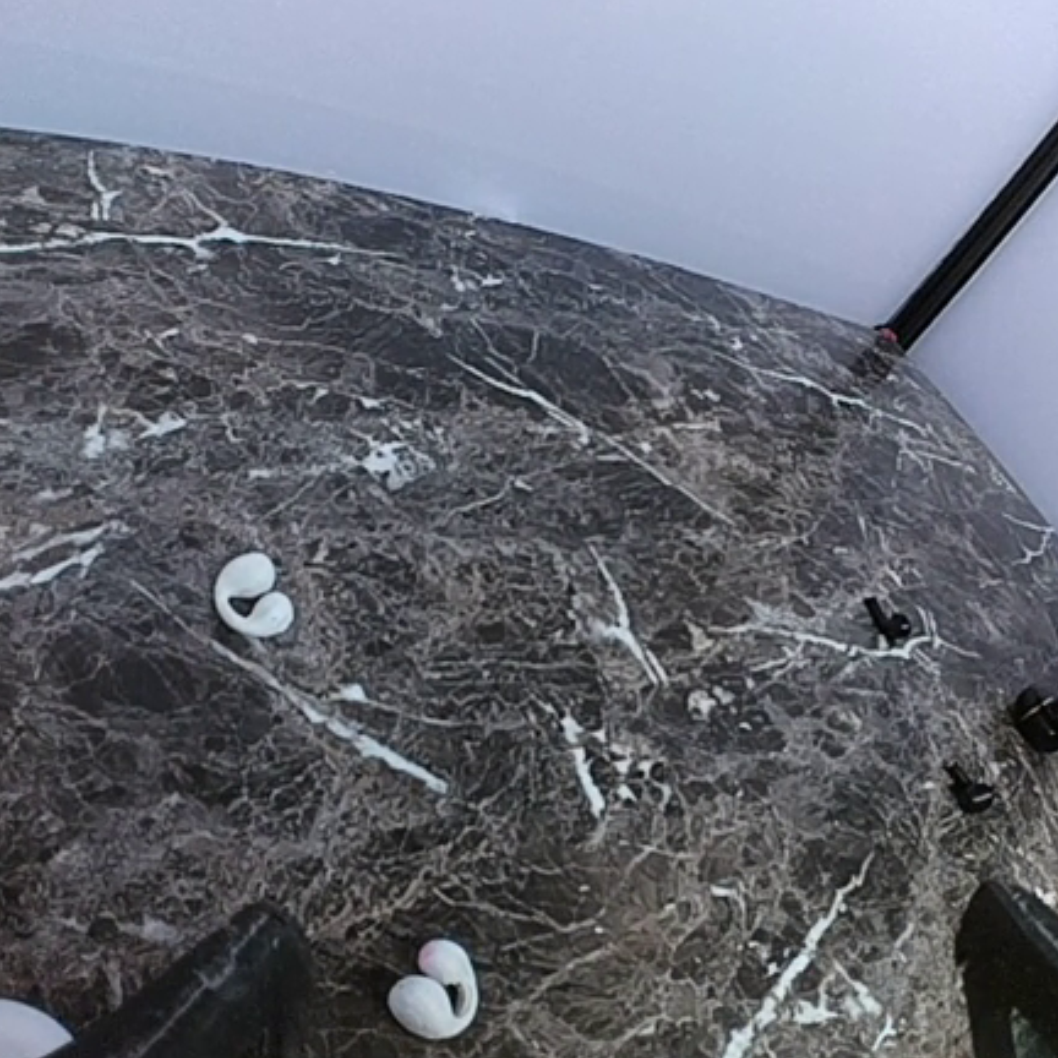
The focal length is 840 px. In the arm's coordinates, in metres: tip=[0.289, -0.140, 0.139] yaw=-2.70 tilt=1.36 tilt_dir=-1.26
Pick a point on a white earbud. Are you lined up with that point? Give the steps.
White earbud: pixel (251, 576)
Going straight down, the gripper lands: below the image
Error right in the image ≈ -0.067 m
Error up in the image ≈ 0.138 m
Image right, in the arm's axes = (cos(yaw), sin(yaw)) = (cos(-2.70), sin(-2.70)) = (-0.904, -0.427)
Image up, in the arm's axes = (-sin(yaw), cos(yaw)) = (0.427, -0.904)
Move = error right × image right + error up × image up = -0.067 × (-0.904, -0.427) + 0.138 × (0.427, -0.904) = (0.119, -0.096) m
New position = tip + move = (0.289, -0.140) + (0.119, -0.096) = (0.408, -0.236) m
Length of the move = √(0.119² + (-0.096)²) = 0.153 m
Lined up (within 0.02 m)? 0.153 ≥ 0.02, so no
